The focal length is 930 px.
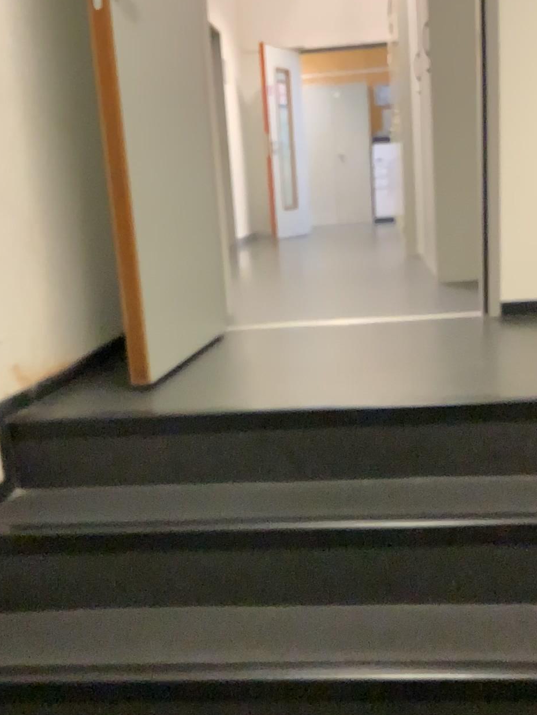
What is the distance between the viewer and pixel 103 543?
72.7 inches

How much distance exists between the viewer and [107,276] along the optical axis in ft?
9.56

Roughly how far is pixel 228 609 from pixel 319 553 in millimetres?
208

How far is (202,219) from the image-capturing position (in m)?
2.85

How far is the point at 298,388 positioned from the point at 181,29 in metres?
1.20

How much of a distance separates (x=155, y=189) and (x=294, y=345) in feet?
2.17

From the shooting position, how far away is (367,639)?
65.0 inches

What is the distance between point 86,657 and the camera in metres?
1.67

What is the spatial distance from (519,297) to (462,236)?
4.18 feet

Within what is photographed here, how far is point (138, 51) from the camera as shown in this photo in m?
2.47

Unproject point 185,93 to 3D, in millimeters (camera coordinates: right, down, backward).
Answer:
(-240, -763, -2769)

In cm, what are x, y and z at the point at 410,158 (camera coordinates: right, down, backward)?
(69, -96, -460)

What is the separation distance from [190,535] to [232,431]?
300 millimetres

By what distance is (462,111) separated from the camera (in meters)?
4.25

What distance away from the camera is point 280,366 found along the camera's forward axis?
2.55m

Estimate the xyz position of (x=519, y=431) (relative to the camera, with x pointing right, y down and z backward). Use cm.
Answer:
(53, 16, -197)

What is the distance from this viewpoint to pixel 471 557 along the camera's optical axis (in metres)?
1.75
